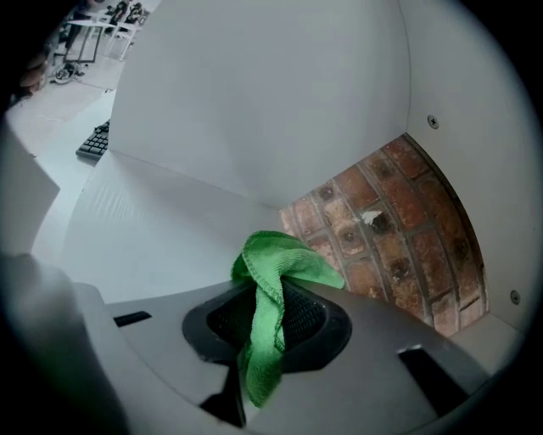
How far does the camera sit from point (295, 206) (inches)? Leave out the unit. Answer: 11.6
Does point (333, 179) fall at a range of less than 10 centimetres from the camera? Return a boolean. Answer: false
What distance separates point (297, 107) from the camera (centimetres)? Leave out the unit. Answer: 8.1
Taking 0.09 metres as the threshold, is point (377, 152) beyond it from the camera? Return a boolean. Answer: true
